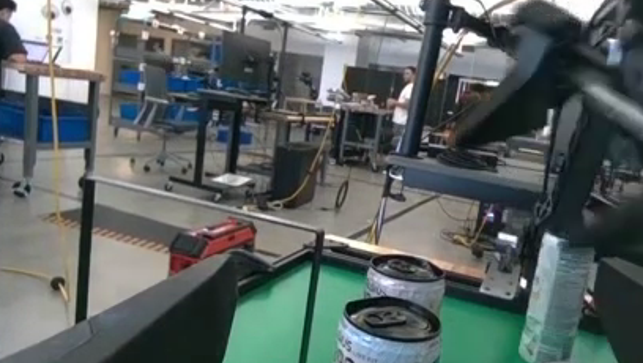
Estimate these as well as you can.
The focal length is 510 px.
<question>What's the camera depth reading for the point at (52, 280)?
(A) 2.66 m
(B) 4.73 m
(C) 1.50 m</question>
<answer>A</answer>
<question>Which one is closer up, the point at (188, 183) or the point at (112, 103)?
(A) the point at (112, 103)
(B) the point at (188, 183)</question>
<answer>B</answer>
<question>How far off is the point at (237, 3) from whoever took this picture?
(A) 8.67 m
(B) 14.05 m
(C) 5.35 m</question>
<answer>C</answer>
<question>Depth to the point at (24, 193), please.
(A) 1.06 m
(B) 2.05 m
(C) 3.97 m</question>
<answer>C</answer>
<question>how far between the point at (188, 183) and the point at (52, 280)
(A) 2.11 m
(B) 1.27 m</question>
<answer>A</answer>
